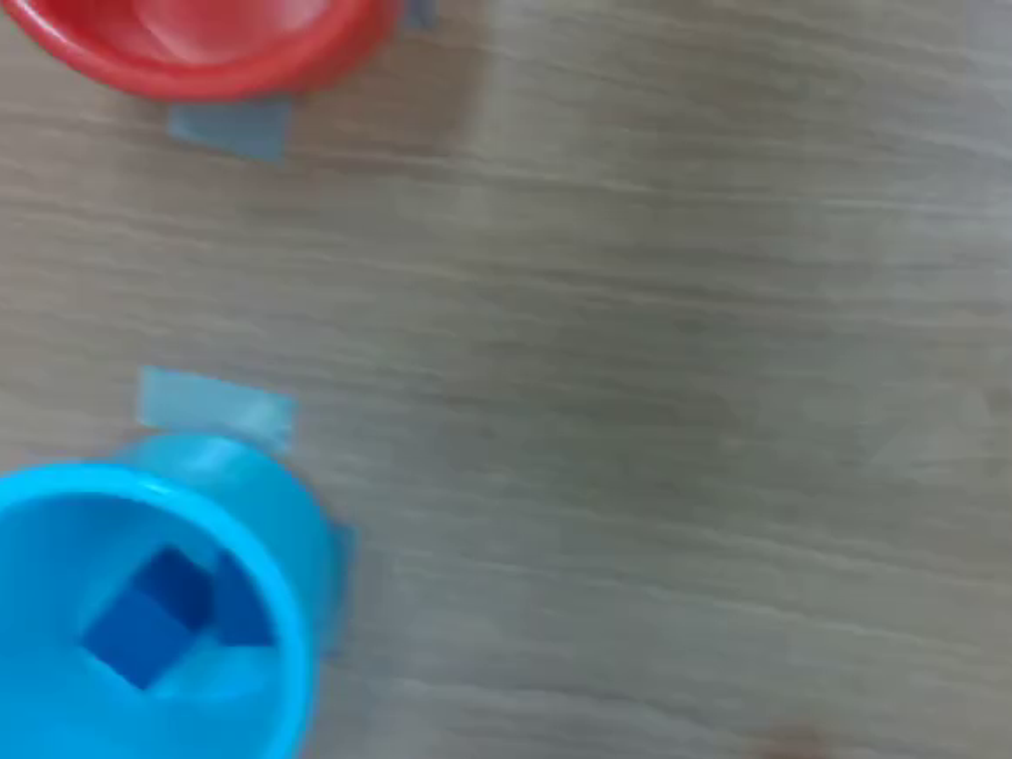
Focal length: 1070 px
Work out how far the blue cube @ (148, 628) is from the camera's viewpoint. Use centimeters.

29.4 centimeters

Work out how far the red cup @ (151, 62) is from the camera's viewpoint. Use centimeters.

22.5 centimeters

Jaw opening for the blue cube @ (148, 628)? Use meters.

0.023 meters

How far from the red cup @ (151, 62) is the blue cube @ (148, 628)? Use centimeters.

15.0 centimeters

